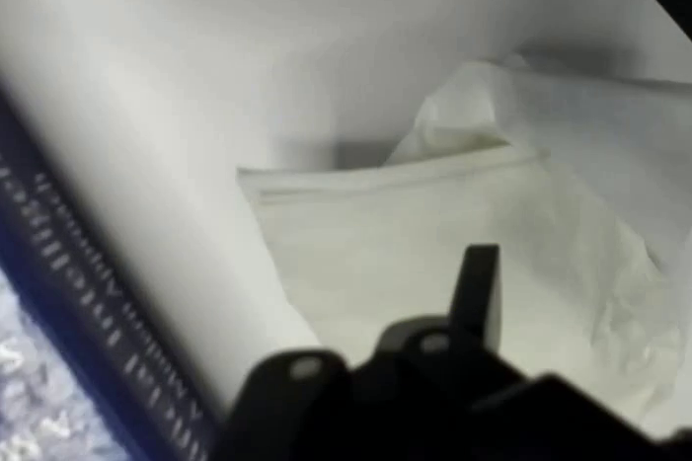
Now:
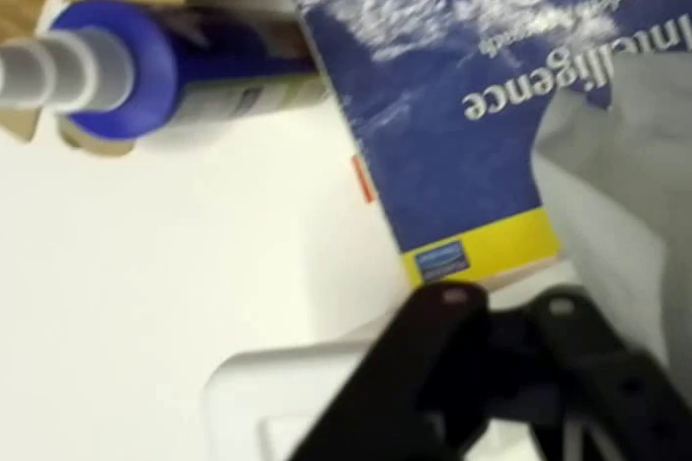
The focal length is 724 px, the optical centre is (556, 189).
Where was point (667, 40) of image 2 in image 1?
out of view
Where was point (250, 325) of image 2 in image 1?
out of view
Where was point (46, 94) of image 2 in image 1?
out of view
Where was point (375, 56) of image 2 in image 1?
out of view
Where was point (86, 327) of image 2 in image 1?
out of view
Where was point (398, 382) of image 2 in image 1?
on the gripper
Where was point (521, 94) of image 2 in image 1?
out of view
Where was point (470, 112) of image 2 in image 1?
out of view
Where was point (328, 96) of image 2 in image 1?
out of view
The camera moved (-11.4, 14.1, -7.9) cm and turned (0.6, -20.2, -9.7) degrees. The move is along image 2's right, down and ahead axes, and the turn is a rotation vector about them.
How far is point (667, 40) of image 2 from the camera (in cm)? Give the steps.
Same point in image 1: out of view, so can't triangulate
Depth ≈ 31.2 cm
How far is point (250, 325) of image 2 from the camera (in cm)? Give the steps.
Same point in image 1: out of view, so can't triangulate
Depth ≈ 41.7 cm
